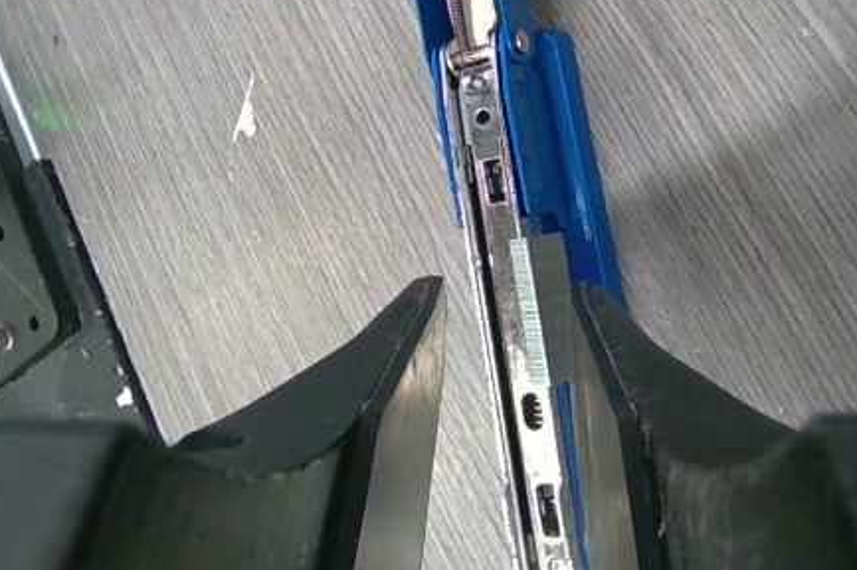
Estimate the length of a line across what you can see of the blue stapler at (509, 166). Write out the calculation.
Physical span ≈ 3.7 cm
Edges: (449, 177), (594, 152)
Apparent span = √((594 - 449)² + (177 - 152)²) = 147 px
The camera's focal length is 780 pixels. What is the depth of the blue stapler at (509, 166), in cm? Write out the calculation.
Depth = focal length · physical span / apparent span = 780 · 3.7 / 147 = 19.6 cm
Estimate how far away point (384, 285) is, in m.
0.234
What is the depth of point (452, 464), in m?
0.227
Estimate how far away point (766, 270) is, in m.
0.183
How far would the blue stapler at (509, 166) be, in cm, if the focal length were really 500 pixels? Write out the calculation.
Depth = focal length · physical span / apparent span = 500 · 3.7 / 147 = 12.6 cm
